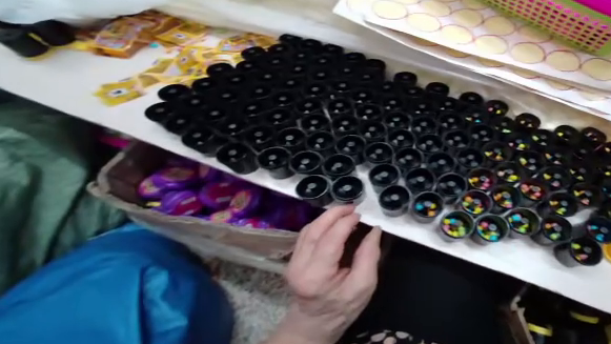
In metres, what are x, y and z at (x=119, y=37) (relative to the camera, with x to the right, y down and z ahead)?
(-0.238, -0.242, 0.532)

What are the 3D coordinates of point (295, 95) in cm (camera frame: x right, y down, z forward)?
(-1.5, -11.5, 41.1)

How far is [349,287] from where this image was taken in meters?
0.319

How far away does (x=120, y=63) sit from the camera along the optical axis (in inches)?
21.11

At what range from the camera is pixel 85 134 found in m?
0.830

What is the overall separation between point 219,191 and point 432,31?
42.3 centimetres

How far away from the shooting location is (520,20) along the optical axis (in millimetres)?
302

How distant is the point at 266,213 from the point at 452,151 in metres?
0.300

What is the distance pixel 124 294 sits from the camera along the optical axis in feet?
2.164

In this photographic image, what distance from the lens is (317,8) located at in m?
0.424

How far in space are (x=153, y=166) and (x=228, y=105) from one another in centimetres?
27.1

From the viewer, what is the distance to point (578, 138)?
307mm

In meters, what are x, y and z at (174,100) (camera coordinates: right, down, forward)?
(-0.136, -0.107, 0.437)

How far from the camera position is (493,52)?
1.016ft

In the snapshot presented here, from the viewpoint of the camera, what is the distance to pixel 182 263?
74.1 cm

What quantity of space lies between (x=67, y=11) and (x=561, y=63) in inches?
24.18
